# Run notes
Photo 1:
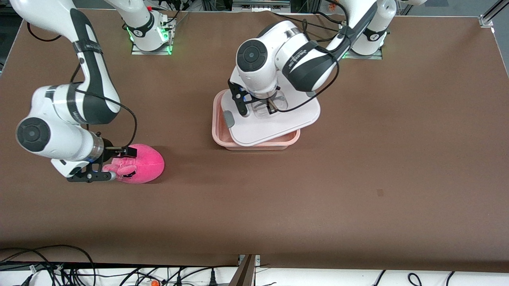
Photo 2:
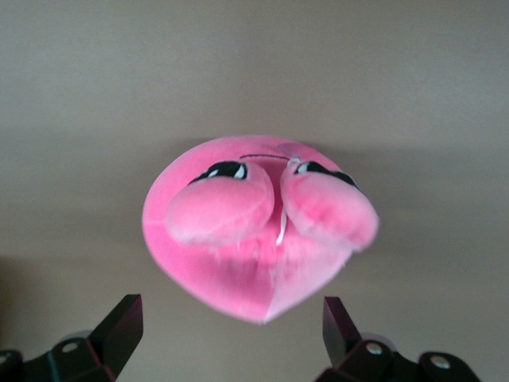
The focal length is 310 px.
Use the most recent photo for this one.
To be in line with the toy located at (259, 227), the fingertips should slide 12 mm to the right.
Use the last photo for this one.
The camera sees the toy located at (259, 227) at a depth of 159 mm.
